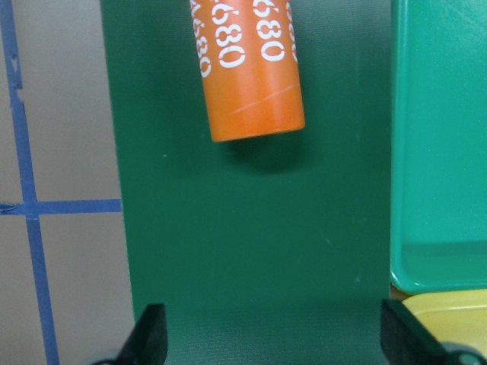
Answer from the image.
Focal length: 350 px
### Which way is the orange cylinder from the hand, and how far along each of the hand's axes?
left: 1.1 cm / up: 11.7 cm / forward: 0.5 cm

